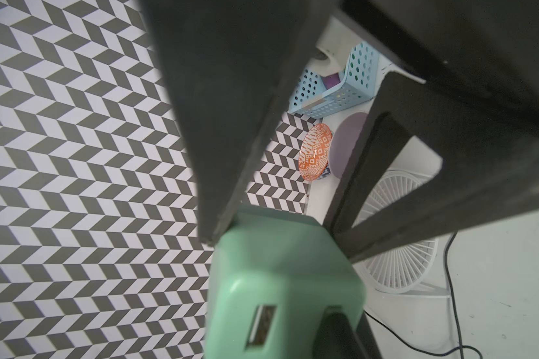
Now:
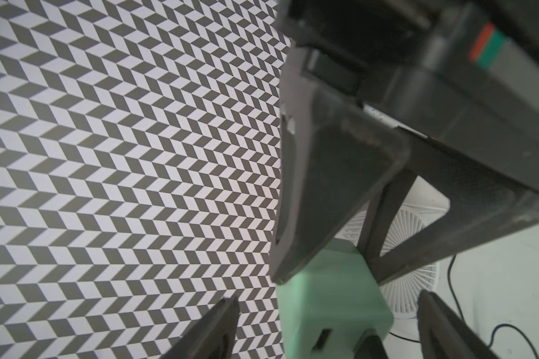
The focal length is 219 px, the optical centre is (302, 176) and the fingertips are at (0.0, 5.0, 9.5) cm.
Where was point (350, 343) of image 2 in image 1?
[307, 330]
